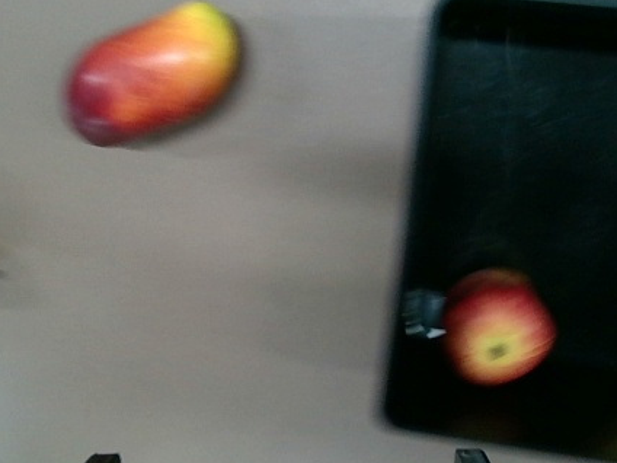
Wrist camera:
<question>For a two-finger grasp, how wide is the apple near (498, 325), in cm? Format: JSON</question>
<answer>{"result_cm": 6.5}</answer>
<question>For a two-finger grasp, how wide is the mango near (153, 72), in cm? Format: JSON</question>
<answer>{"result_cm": 6.2}</answer>
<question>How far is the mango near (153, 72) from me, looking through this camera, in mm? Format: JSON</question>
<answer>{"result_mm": 327}</answer>
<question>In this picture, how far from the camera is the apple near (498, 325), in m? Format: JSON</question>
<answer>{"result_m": 0.342}</answer>
